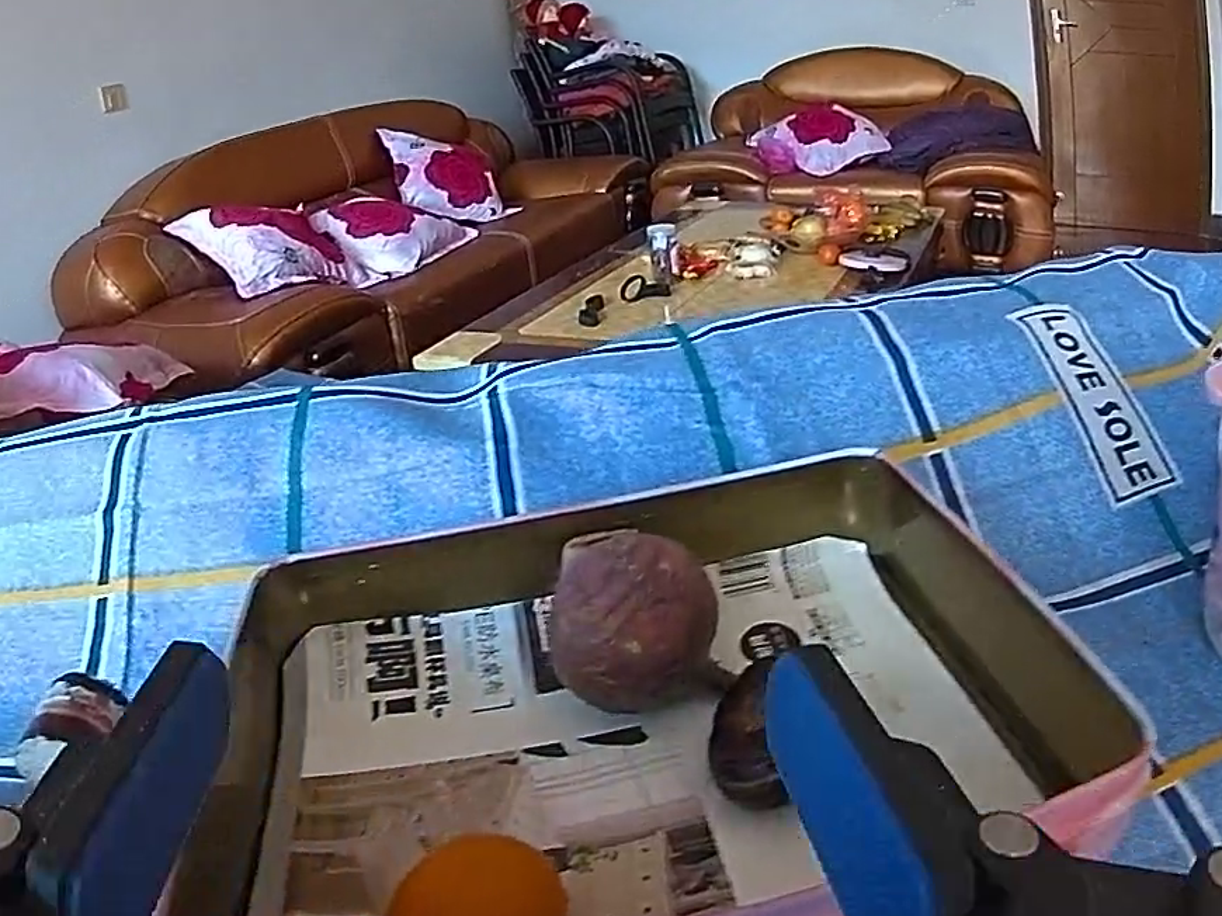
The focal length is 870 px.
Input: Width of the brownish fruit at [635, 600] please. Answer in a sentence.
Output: To fit around the brownish fruit at [635, 600], the fingers should spread 4.3 cm.
